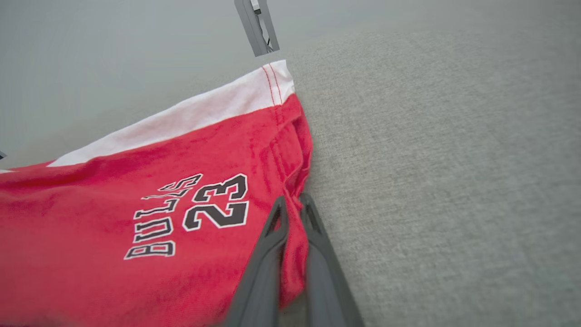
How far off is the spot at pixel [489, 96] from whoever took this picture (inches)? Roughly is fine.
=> 5
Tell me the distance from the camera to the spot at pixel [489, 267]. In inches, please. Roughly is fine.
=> 3
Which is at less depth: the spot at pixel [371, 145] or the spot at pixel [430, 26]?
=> spot at pixel [371, 145]
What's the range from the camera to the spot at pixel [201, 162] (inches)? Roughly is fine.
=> 5
